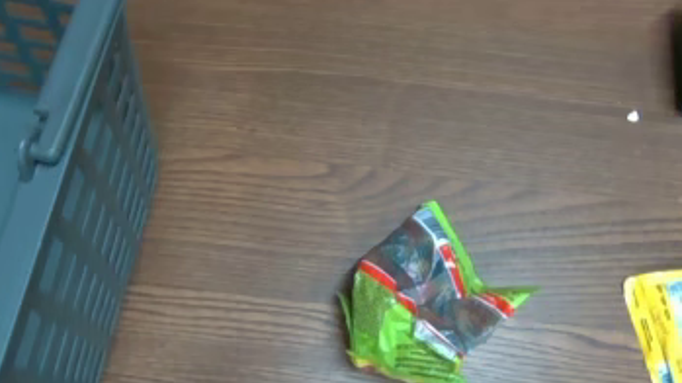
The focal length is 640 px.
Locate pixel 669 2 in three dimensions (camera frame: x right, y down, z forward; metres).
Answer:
(0.331, -0.189, 0.643)

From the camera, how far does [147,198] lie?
0.498m

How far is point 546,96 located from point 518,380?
0.867ft

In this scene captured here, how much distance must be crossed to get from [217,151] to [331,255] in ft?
0.442

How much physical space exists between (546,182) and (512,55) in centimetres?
13.1

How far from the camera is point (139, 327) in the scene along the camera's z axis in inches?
19.71

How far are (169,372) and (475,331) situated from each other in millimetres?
241

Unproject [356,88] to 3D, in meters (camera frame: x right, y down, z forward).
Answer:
(0.015, -0.092, 0.589)

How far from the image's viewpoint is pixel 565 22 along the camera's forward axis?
0.628 metres

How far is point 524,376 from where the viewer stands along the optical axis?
0.499 m

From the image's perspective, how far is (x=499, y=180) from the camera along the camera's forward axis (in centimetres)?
56.2

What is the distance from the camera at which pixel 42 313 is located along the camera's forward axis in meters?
0.302

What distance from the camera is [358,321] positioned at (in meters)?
0.474

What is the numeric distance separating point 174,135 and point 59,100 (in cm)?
30.6

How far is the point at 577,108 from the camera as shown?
1.947 ft

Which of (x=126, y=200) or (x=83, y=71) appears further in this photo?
(x=126, y=200)

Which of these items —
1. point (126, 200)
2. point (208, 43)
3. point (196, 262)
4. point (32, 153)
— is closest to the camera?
point (32, 153)

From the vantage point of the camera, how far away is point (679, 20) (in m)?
0.634

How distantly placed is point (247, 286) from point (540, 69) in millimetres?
340

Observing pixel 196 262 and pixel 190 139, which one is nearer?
pixel 196 262

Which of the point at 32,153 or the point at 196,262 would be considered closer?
the point at 32,153

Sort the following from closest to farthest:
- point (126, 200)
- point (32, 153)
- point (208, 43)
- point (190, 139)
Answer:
point (32, 153), point (126, 200), point (190, 139), point (208, 43)

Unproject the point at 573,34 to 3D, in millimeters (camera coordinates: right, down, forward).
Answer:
(226, -151, 623)
